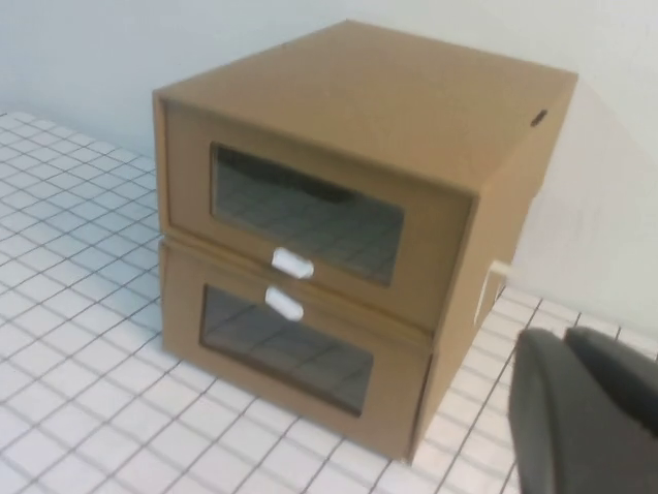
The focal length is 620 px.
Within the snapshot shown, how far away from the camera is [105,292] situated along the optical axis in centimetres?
75.2

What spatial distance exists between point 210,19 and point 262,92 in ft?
1.413

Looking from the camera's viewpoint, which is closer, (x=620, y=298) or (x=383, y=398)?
(x=383, y=398)

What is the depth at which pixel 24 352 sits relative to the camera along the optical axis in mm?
655

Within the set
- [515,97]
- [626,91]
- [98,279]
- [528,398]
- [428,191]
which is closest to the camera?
[528,398]

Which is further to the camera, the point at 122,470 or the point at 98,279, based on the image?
the point at 98,279

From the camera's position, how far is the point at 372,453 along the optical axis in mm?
584

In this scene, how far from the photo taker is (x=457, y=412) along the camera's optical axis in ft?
2.095

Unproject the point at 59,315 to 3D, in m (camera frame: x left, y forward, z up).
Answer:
(0.306, 0.709, -0.078)

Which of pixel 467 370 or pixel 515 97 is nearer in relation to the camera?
pixel 515 97

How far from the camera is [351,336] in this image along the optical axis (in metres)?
0.535

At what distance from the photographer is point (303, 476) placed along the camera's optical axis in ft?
1.817

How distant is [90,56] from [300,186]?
2.378 ft

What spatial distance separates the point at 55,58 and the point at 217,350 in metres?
0.741

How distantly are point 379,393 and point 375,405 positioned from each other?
1.6 centimetres

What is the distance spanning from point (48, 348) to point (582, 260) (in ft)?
2.078

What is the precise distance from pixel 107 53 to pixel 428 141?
744 mm

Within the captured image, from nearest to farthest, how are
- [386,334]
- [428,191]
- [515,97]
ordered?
[428,191] < [386,334] < [515,97]

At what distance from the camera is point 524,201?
0.665m

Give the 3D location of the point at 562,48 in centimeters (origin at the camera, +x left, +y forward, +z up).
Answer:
(-25.6, 69.7, 21.9)

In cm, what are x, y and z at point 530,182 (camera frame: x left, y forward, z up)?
(-20.8, 65.3, 6.7)

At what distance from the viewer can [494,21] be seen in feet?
2.357

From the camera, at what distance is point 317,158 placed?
1.561 feet
